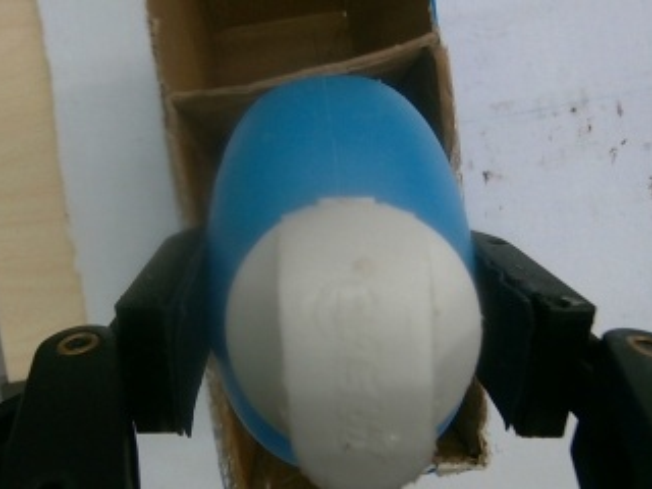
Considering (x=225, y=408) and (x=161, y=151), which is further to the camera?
(x=161, y=151)

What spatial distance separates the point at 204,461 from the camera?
1.058 feet

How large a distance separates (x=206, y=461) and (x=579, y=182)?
1.107ft

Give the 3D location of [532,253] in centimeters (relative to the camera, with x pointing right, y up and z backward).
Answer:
(14.6, -0.6, -32.6)

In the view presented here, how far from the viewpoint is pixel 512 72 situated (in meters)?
0.321

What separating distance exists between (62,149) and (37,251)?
82 millimetres

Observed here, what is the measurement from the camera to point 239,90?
15.2 cm

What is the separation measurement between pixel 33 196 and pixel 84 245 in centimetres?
6.0

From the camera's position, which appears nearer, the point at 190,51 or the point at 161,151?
the point at 190,51

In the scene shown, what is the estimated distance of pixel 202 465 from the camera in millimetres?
323

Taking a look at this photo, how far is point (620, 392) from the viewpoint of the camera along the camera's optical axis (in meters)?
0.065

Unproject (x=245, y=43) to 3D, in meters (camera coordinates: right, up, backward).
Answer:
(-0.058, 0.143, -0.311)

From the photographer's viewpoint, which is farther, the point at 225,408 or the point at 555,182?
the point at 555,182

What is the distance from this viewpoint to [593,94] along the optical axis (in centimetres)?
32.5

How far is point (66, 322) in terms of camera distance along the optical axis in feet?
1.080

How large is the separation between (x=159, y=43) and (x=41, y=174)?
9.39 inches

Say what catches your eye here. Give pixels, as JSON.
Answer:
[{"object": "open blue cardboard box", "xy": [194, 92]}, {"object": "white cap", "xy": [337, 306]}]

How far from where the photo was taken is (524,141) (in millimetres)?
323
